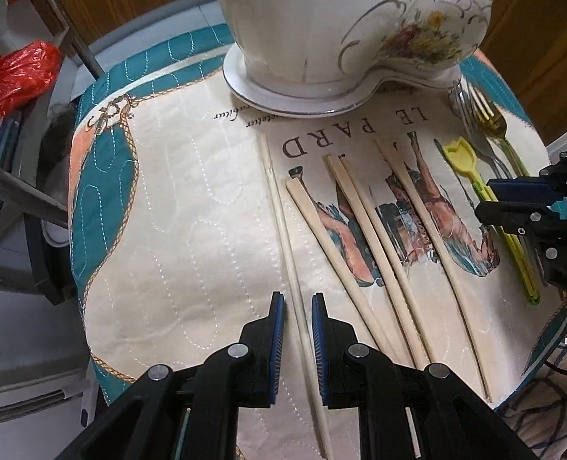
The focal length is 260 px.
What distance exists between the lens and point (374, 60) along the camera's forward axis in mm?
112

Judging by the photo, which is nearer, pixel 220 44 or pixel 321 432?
pixel 321 432

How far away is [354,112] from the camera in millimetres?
153

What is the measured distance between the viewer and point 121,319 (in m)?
0.120

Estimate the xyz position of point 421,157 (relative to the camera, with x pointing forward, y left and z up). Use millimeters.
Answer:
(146, -89, 48)

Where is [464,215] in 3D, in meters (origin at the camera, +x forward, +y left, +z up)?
(0.136, -0.116, 0.011)

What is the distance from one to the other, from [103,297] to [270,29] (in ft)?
0.535

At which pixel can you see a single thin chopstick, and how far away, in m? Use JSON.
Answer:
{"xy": [281, 225], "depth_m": 0.135}

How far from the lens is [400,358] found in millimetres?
117

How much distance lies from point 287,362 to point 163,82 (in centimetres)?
20.2

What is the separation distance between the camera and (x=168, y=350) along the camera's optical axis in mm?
117

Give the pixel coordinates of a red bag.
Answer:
(8,82)

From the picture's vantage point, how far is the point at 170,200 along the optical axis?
0.450 ft

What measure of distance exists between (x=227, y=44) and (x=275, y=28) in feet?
0.355

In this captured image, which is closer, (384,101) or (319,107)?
(319,107)

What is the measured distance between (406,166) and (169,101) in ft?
0.538

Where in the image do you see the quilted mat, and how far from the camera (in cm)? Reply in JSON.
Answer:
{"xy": [171, 216], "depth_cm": 13.5}

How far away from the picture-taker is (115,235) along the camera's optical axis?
132mm

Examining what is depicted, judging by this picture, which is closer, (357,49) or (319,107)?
(357,49)

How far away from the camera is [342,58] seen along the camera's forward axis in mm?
97
